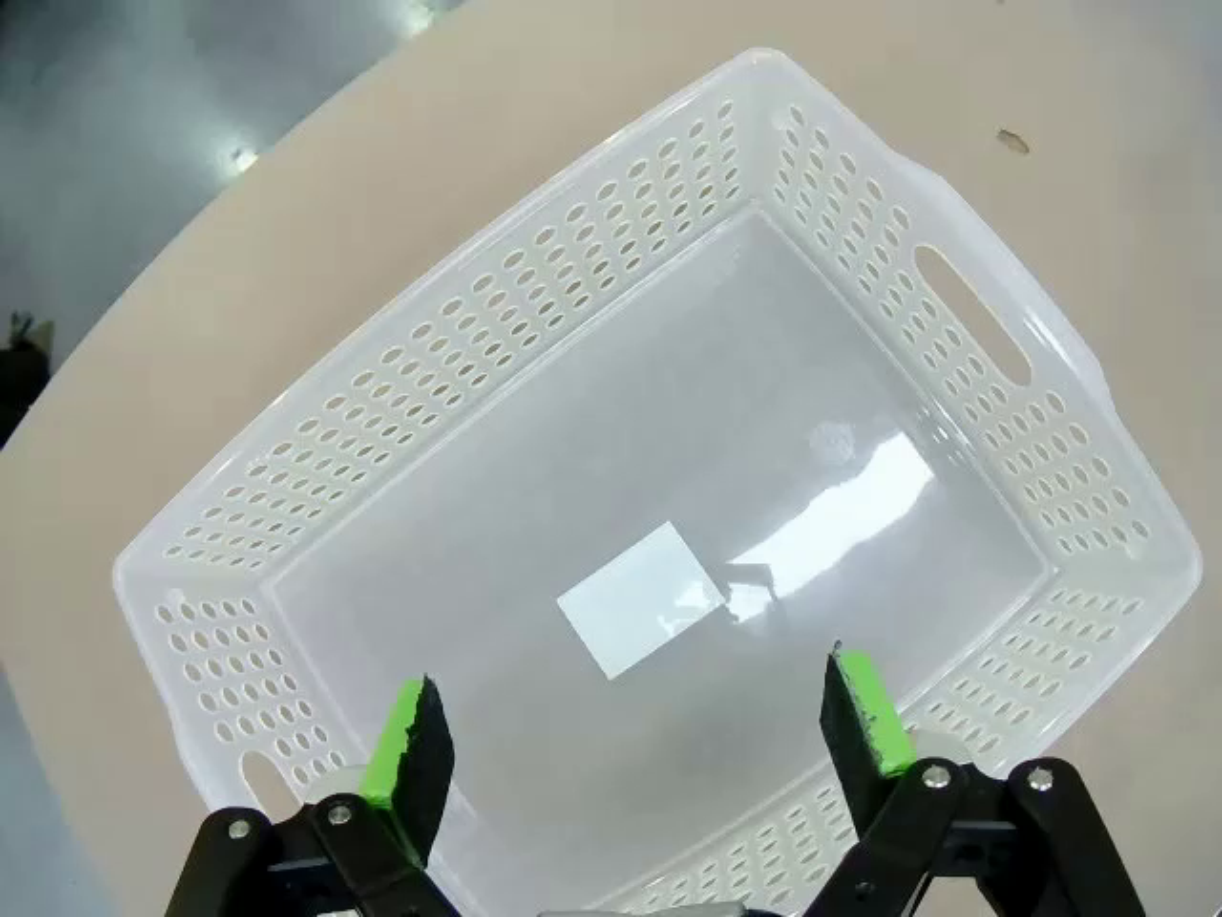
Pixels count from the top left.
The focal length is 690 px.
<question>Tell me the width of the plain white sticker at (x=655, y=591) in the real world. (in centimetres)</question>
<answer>3.5 cm</answer>
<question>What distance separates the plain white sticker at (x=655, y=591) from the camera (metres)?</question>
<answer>0.242 m</answer>
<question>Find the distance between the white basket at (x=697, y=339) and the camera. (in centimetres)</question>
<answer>25.2 cm</answer>
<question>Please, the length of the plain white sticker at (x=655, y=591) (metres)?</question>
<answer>0.050 m</answer>
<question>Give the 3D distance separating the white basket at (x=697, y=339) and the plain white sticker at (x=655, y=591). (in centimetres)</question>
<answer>9.3 cm</answer>
